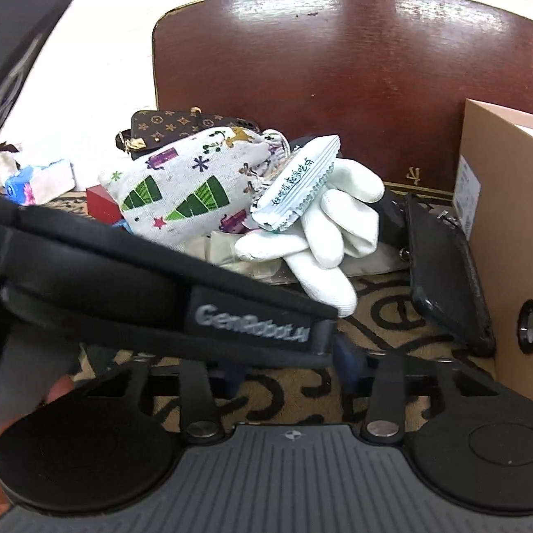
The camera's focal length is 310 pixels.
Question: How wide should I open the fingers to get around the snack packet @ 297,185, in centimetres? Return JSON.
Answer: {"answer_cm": 2.3}

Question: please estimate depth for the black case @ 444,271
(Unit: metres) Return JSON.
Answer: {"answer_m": 0.186}

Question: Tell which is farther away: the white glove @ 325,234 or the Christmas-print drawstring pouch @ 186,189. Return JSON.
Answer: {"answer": "Christmas-print drawstring pouch"}

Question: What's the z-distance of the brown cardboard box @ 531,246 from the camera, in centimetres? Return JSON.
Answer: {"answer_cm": 12.0}

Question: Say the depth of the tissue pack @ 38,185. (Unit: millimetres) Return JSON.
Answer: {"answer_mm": 381}

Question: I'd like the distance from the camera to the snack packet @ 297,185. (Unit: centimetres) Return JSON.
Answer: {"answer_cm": 16.0}

